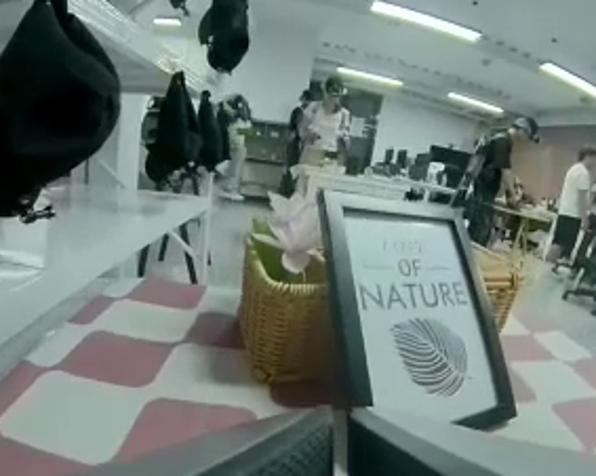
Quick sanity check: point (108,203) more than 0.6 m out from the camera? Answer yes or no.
yes
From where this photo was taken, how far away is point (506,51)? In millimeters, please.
About 3342 mm from the camera.
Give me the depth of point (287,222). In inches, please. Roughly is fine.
Close to 11 in.
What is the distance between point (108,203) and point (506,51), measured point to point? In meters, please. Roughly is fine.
Close to 4.72 m.
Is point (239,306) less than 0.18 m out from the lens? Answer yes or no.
no
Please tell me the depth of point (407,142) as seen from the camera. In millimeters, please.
Its depth is about 4616 mm.
